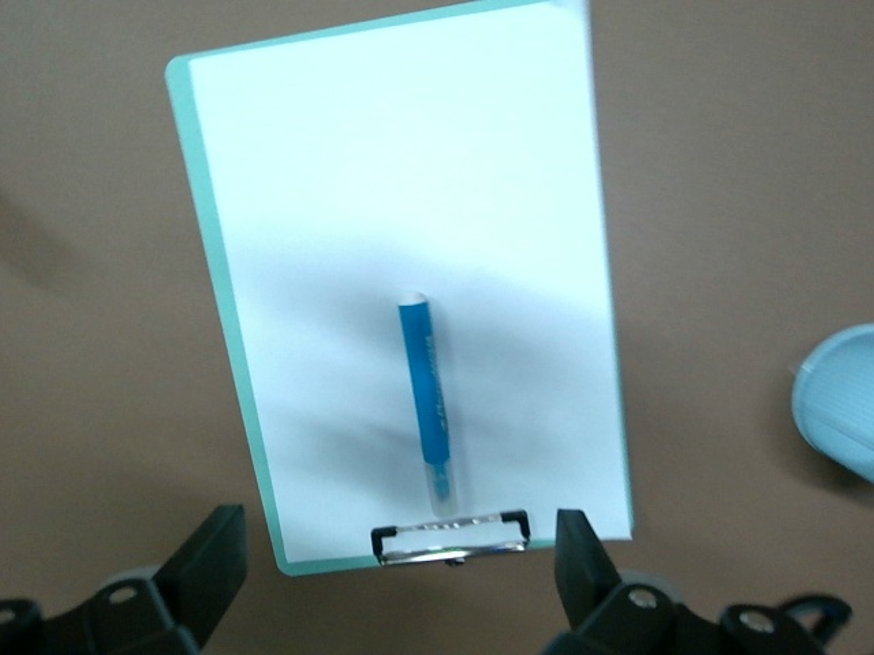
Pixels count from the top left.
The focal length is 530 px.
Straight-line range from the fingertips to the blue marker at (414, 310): 144 mm.
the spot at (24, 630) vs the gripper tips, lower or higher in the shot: Lower.
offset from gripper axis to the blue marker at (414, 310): Left 2 mm and up 55 mm.
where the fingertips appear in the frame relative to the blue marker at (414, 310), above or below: Below.
